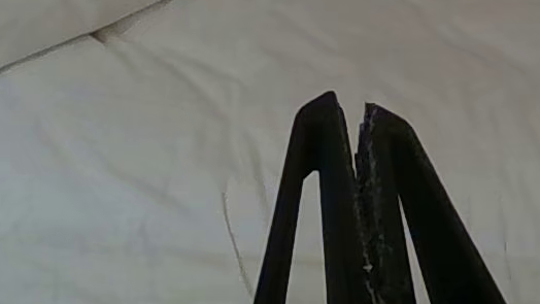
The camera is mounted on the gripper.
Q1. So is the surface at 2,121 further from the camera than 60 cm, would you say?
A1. No

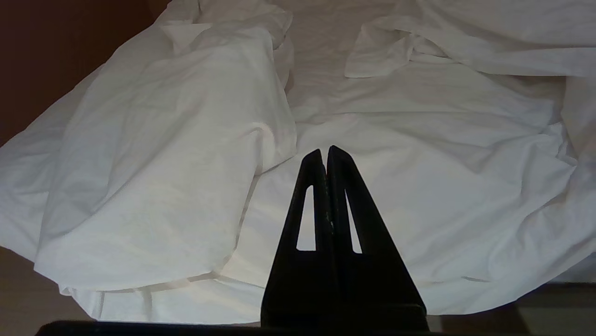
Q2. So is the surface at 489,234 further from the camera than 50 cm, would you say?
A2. No

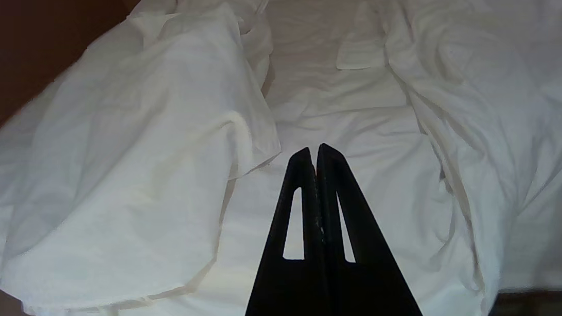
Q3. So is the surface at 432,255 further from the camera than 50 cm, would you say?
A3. No

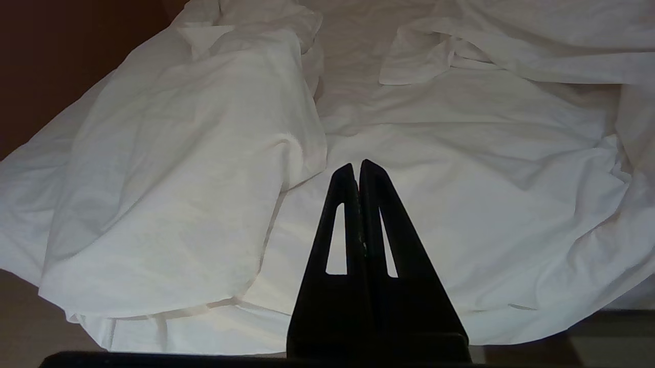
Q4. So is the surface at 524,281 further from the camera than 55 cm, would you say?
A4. No

